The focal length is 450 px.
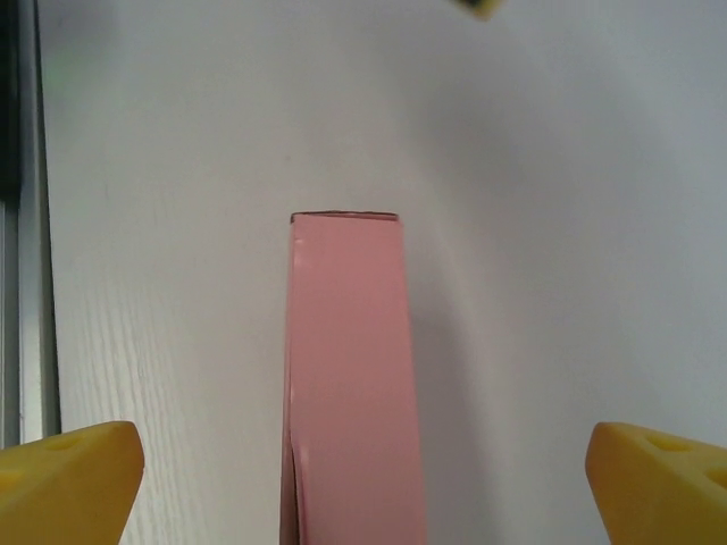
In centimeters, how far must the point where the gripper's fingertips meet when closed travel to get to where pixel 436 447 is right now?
14.8

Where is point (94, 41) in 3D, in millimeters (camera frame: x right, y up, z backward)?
(-191, 163, -310)

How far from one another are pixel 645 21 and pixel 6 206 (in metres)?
0.506

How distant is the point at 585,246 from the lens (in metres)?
0.285

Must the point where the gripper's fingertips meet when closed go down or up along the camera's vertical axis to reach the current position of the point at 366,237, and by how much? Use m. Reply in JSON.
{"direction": "up", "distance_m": 0.048}

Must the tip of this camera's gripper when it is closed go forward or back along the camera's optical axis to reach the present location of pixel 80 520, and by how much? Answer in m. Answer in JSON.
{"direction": "back", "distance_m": 0.019}

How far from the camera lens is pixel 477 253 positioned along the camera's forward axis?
0.276m

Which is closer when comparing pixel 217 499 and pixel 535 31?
pixel 217 499

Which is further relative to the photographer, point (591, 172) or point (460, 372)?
point (591, 172)

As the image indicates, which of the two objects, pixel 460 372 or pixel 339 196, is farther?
pixel 339 196

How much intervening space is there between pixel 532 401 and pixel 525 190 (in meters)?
0.140

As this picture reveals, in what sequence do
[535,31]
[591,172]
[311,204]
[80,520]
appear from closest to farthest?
[80,520]
[311,204]
[591,172]
[535,31]

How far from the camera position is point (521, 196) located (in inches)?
11.69

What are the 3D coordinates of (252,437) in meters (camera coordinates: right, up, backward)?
(-0.055, -0.081, -0.216)

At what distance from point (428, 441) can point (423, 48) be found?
0.947ft

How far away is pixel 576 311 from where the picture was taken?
26.6 centimetres

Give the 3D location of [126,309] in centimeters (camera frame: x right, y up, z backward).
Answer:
(-12.8, -2.0, -23.7)

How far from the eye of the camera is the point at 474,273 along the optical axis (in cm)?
27.0

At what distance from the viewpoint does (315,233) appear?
0.504ft

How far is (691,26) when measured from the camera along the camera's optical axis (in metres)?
0.387

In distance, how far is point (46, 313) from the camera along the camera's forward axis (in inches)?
9.15

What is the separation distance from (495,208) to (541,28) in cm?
19.0

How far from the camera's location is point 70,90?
29.2 centimetres

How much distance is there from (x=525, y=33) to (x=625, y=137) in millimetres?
121

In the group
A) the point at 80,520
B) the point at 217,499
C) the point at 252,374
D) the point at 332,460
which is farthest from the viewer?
the point at 252,374

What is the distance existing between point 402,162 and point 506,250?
0.089 m

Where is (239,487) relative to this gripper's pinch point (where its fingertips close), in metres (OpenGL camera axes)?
(-0.060, -0.065, -0.113)
